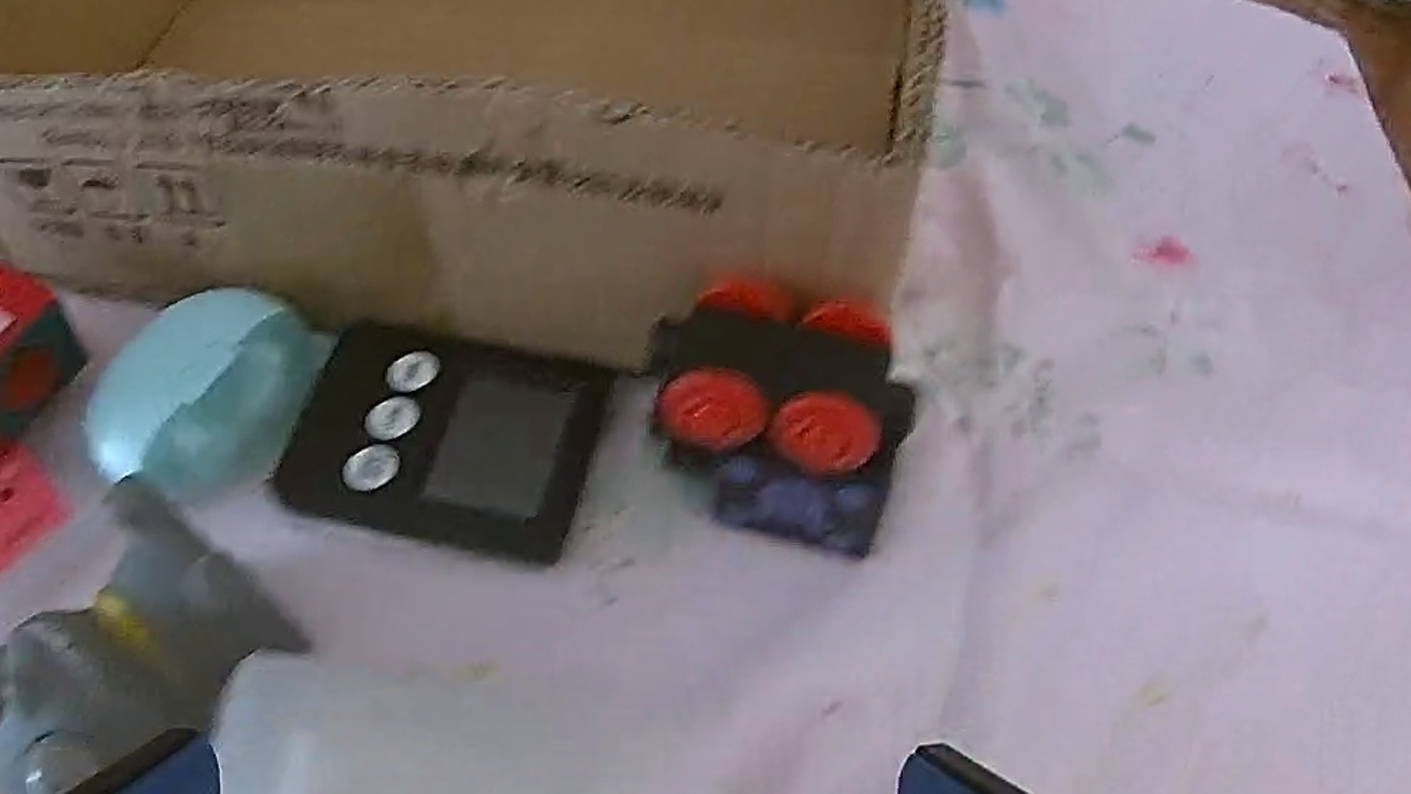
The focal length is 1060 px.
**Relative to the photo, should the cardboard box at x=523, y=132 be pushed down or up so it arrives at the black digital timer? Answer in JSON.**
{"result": "down"}

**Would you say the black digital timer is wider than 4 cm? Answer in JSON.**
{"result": true}

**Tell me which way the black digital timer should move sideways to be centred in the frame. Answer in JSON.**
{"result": "right"}

